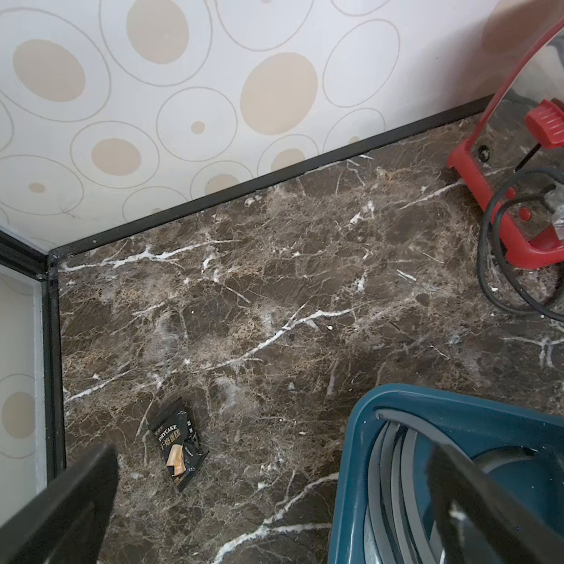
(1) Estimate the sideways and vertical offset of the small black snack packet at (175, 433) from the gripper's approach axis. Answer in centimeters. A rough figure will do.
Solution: Left 11 centimeters, down 22 centimeters
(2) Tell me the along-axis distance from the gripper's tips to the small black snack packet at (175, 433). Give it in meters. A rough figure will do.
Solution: About 0.19 meters
